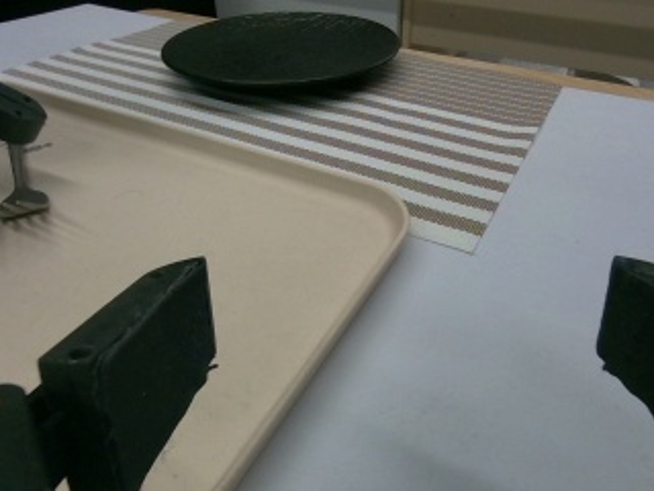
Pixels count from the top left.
[request] How far does the spot at pixel 360,301 sit from the fork seen at 17,193? Report lengths in centimeters. Round it. Use a full sentence.
[reply] The real-world distance between the fork seen at 17,193 and the spot at pixel 360,301 is approximately 20 cm.
[request] Could you tell me how far apart the spot at pixel 64,266 and the spot at pixel 244,442 really are? Report lengths in centimeters. Round it. Reply in plain English.
[reply] Straight-line distance, the spot at pixel 64,266 to the spot at pixel 244,442: 13 cm.
[request] Which object has the greater depth, the fork seen at 17,193 or the spot at pixel 162,258? Use a full sentence.
[reply] Comparing how far the fork seen at 17,193 and the spot at pixel 162,258 are from the camera, the farther is the fork seen at 17,193.
[request] Estimate depth: the spot at pixel 33,299. Report lengths in centimeters. Round it. Use a full sentence.
[reply] Looking through the camera, the spot at pixel 33,299 is about 20 cm away.
